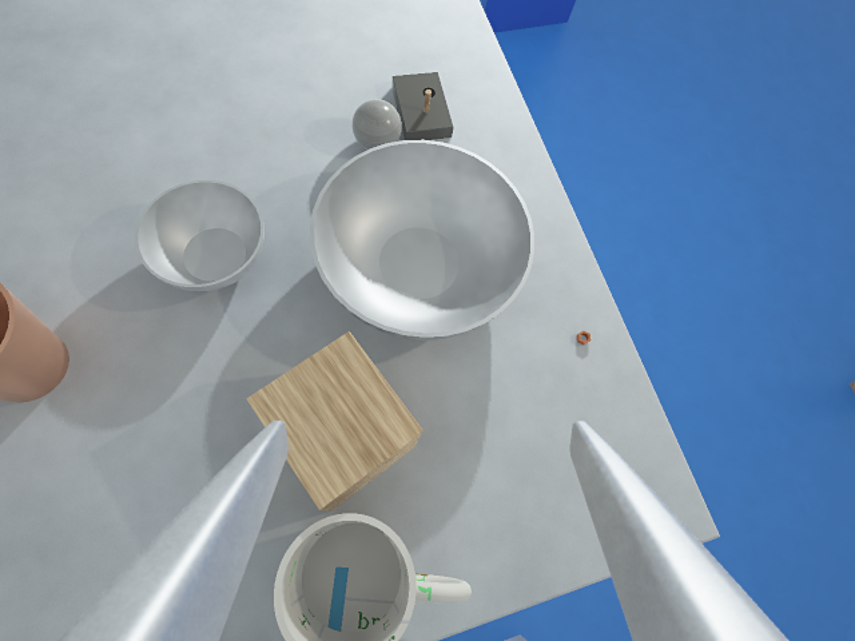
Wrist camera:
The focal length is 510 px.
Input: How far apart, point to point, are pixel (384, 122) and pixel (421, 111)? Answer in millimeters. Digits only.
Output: 56
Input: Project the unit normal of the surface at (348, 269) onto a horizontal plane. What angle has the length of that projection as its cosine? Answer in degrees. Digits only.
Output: 50
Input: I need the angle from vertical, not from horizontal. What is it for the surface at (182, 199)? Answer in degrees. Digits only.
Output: 19
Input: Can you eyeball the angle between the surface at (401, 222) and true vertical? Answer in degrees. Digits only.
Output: 82
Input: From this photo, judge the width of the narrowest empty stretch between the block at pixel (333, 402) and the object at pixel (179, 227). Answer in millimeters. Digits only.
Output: 93
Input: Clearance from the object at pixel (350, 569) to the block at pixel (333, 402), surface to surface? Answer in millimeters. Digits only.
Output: 5
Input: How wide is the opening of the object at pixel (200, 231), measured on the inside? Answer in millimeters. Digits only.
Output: 85
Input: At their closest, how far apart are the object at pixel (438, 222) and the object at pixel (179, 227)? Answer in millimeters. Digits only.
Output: 37
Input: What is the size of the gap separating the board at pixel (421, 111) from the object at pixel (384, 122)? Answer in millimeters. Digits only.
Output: 5
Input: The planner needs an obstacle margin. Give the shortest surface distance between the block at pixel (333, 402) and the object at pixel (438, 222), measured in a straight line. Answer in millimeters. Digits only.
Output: 17
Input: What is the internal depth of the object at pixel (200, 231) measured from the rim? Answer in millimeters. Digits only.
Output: 35
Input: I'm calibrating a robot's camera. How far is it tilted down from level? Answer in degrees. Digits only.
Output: 68
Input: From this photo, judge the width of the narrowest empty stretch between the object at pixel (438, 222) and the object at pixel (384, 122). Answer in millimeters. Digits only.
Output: 30
